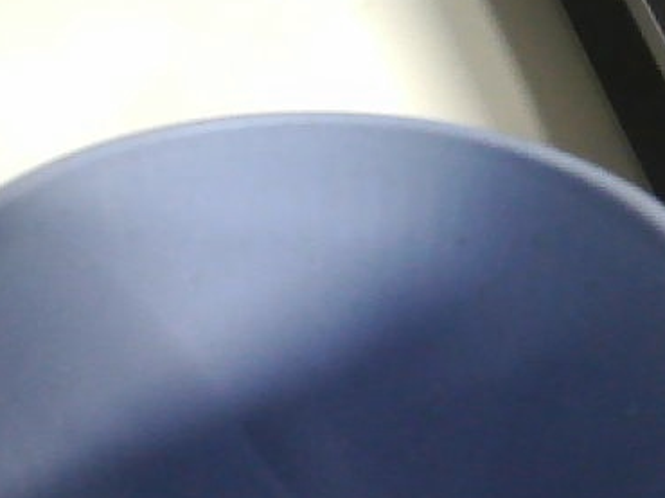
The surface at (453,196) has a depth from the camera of 119 millimeters.
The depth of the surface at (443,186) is 119 millimeters.
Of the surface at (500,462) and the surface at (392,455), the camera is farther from the surface at (392,455).
